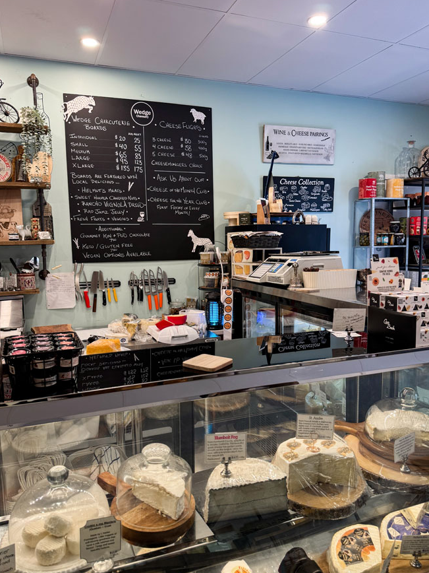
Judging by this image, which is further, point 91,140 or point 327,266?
point 91,140

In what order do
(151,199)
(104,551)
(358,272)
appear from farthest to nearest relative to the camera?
(151,199) > (358,272) > (104,551)

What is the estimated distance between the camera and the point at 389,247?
18.3 ft

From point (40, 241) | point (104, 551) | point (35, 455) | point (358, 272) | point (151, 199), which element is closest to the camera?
point (104, 551)

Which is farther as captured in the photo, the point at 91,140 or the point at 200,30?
the point at 91,140

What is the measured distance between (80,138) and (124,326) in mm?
2072

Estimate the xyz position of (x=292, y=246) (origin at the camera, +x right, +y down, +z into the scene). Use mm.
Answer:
(765, -392, 4408)

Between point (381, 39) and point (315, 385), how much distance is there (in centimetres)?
342

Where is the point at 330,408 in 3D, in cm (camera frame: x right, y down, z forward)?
(45, 47, 172)

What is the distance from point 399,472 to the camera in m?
1.43

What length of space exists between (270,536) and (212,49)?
383 centimetres

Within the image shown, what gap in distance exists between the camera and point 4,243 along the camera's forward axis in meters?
3.73

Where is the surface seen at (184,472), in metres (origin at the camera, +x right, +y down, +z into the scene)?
(-0.08, 0.52, 1.25)

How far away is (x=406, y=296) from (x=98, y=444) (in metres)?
1.30

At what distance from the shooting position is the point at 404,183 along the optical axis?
5.52 meters

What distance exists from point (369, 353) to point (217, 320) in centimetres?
291

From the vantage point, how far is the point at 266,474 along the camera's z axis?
131cm

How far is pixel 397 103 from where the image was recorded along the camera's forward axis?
222 inches

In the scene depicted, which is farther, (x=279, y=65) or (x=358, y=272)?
(x=279, y=65)

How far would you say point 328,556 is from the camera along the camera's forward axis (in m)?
1.28

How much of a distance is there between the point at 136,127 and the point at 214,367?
359 centimetres

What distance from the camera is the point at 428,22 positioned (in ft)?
11.4

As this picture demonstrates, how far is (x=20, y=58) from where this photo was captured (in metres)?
4.00
